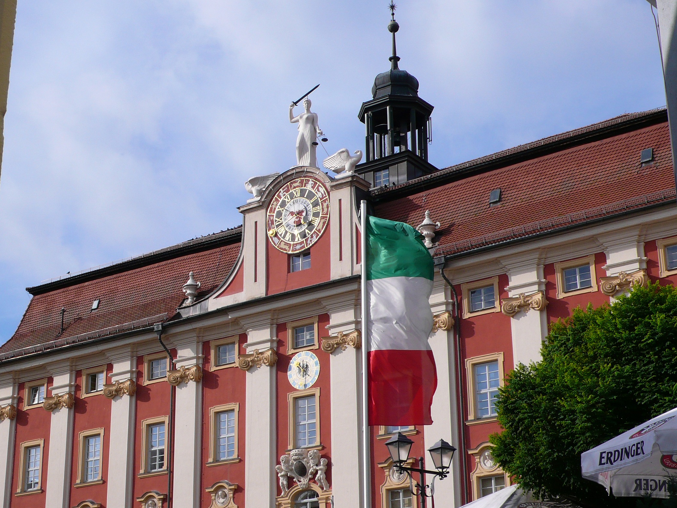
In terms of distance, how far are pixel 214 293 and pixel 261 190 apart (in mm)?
3985

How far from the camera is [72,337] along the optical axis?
4006 cm

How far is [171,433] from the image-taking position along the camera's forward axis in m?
35.9

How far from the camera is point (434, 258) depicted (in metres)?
32.1

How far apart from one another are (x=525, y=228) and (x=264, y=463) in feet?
36.1

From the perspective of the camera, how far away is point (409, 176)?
43.6 metres

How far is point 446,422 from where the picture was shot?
1193 inches

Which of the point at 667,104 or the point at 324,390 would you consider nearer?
the point at 667,104

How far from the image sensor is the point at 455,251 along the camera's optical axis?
32.0 metres

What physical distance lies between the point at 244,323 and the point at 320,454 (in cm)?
566

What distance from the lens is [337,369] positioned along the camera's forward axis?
32.8 m

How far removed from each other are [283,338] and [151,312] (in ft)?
21.0

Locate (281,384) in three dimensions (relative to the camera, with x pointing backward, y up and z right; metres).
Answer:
(-34.08, -4.25, -1.86)

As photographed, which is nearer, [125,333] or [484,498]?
[484,498]

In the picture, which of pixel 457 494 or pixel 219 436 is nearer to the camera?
pixel 457 494

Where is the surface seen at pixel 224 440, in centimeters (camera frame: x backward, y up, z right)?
(-3480, -617, -378)

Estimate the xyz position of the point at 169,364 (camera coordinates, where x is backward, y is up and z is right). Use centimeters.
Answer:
(-3706, -392, -598)

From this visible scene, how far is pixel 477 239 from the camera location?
31.7m

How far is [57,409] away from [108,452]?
3219 millimetres

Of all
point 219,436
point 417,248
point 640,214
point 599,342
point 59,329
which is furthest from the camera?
point 59,329

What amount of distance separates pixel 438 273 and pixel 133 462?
1298cm

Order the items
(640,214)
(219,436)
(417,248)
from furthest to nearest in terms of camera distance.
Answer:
(219,436) > (640,214) > (417,248)

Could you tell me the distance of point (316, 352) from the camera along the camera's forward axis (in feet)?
110
